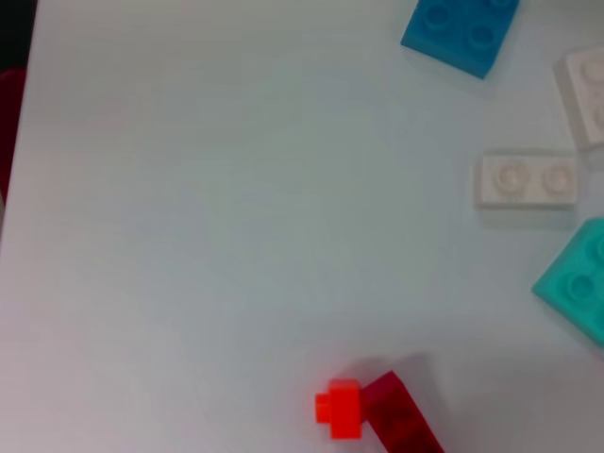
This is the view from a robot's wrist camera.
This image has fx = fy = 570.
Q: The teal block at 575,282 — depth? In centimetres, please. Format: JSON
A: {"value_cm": 18.4}
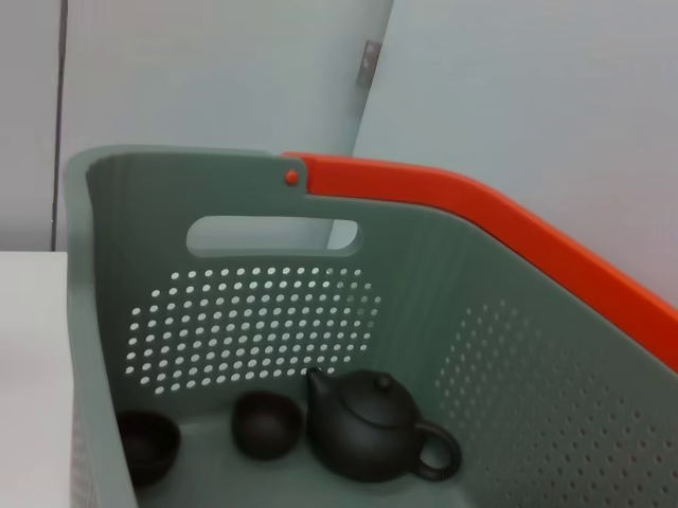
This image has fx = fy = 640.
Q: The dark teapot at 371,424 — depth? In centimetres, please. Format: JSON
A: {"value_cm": 39.9}
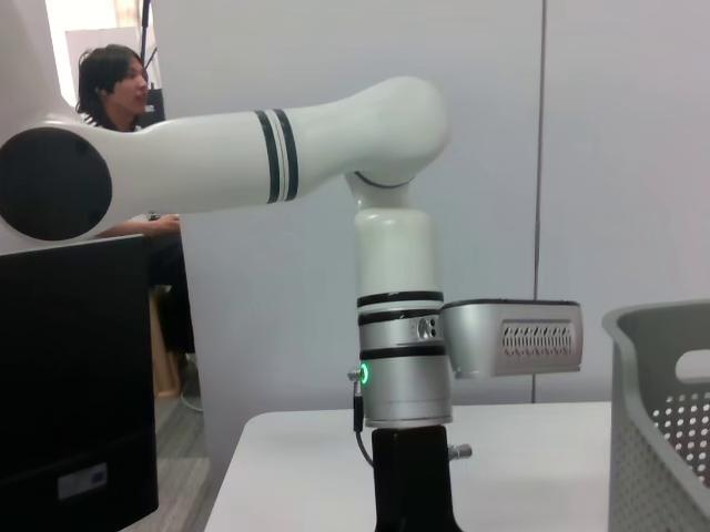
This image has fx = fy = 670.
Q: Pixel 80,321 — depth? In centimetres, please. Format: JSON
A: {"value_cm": 62.2}
